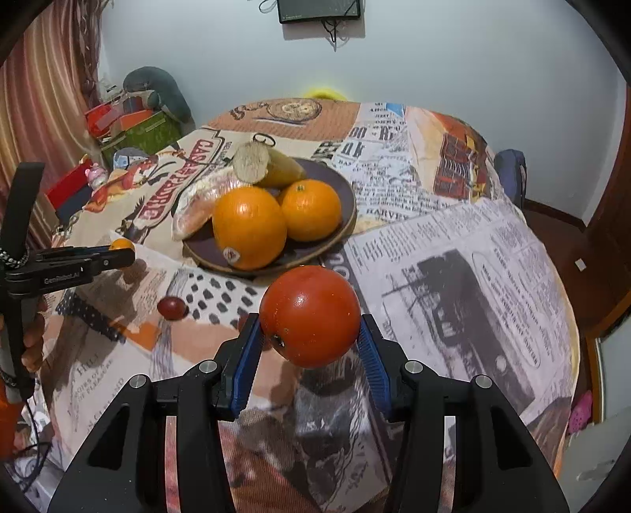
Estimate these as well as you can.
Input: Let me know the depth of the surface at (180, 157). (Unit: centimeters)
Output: The surface at (180, 157) sits about 39.3 cm away.
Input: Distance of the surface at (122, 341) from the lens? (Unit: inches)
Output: Roughly 6.5 in from the viewpoint.
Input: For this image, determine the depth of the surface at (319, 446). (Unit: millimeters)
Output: Its depth is about 125 mm.
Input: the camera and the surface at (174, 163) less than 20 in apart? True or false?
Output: true
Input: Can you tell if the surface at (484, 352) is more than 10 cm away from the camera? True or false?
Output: true
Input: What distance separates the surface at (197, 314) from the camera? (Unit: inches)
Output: It's about 7.4 in away.
